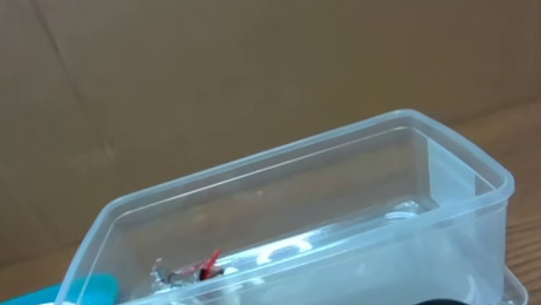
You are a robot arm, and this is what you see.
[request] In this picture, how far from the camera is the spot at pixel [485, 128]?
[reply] 60.2 cm
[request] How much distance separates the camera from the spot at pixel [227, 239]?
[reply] 46.3 cm
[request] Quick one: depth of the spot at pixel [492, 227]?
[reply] 28.6 cm
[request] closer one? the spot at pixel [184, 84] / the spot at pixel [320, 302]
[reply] The spot at pixel [320, 302]
